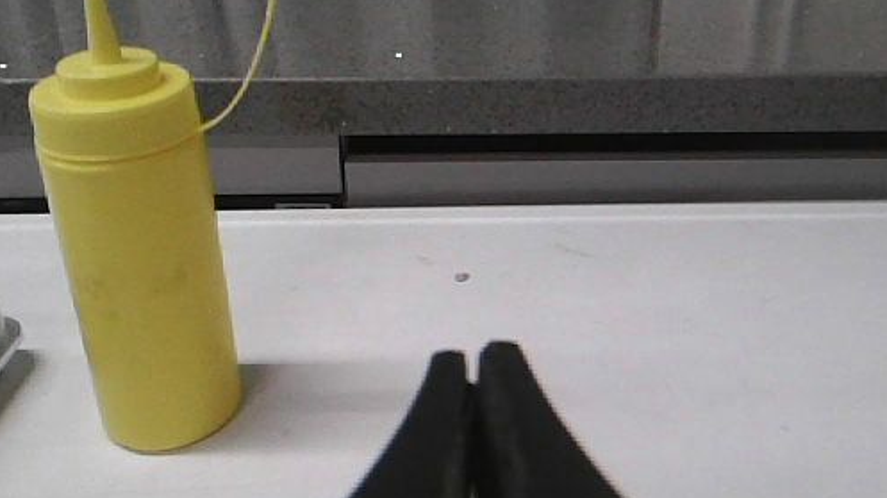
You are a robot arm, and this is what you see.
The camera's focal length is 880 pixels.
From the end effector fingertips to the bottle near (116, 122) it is 0.256 meters.
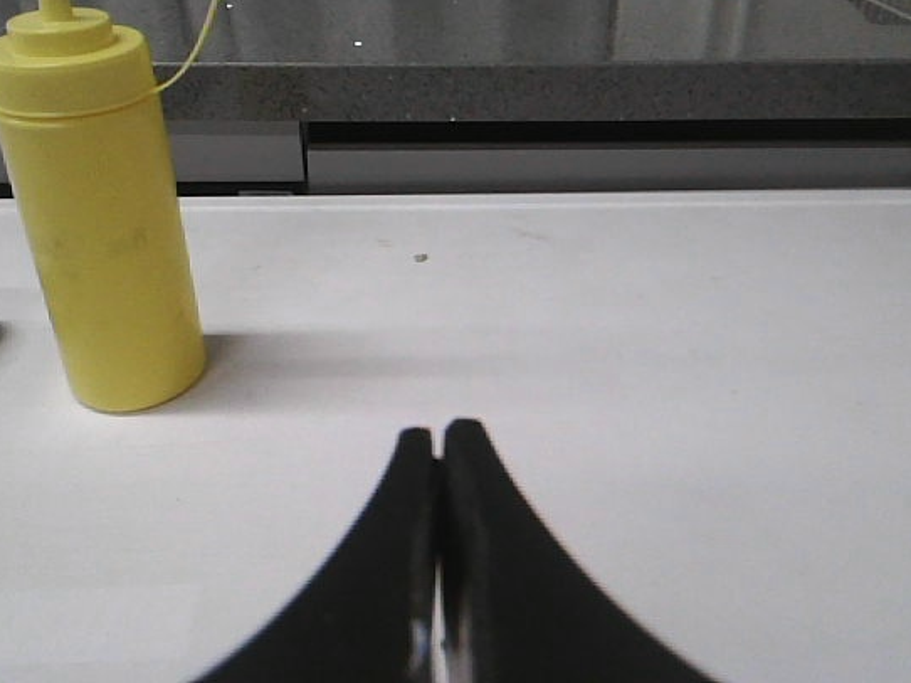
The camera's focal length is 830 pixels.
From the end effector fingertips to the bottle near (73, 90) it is 0.253 meters.
